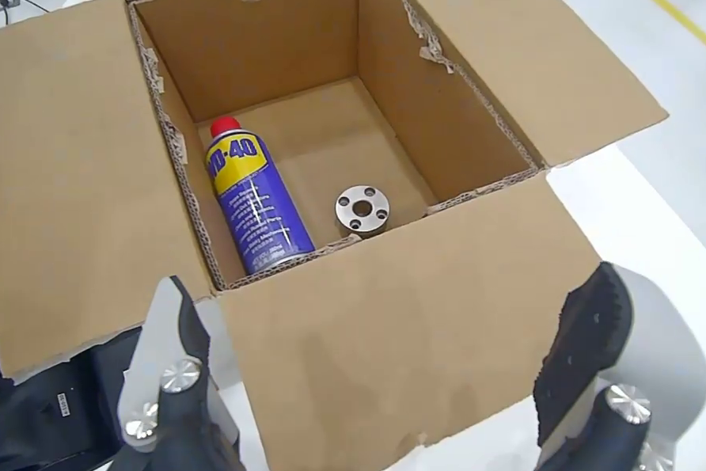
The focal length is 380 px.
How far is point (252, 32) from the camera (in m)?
0.39
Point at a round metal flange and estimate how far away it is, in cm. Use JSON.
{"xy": [362, 208], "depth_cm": 40.5}
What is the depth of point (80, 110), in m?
0.26
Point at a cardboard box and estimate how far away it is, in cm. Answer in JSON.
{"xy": [415, 66], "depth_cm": 36.1}
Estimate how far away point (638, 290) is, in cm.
8.1
